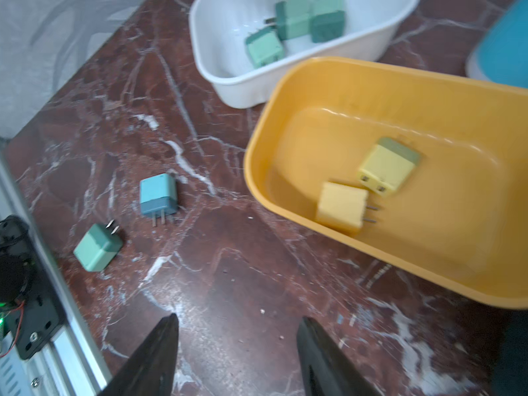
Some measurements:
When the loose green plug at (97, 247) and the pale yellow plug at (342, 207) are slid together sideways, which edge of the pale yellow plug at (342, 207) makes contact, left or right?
Left
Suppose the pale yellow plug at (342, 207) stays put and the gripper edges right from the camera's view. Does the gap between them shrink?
Yes
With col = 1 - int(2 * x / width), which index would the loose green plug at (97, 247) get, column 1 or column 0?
Column 1
